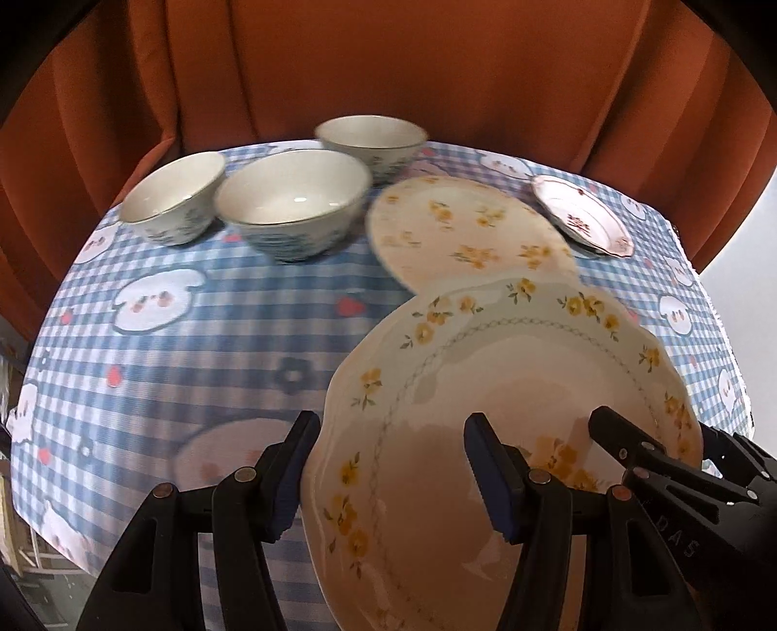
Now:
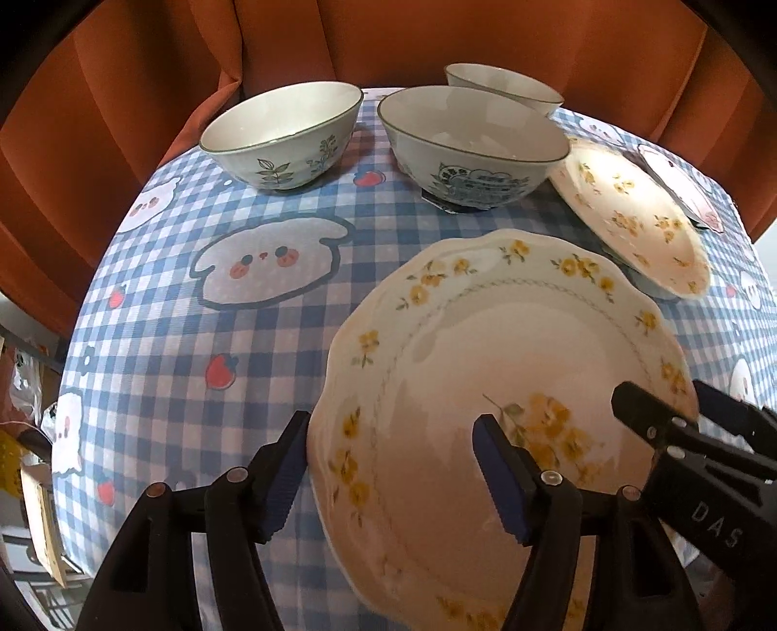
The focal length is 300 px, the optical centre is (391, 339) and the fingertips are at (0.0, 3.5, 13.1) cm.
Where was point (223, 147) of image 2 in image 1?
[131, 218]
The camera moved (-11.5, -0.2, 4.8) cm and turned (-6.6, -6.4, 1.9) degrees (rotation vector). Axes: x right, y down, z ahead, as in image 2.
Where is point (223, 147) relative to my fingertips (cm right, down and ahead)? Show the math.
In image 1: (131, 218)
Lens distortion: too large to triangulate
Estimated depth ≈ 16.7 cm
Right of the camera ≈ -12.8 cm
Down from the camera ≈ -14.7 cm
From the fingertips = (right, down, depth) − fingertips = (-12.8, -14.7, 16.7) − (0.0, 3.5, 13.1) = (-12.8, -18.2, 3.6) cm
Would closing now pinch that exact spot? no
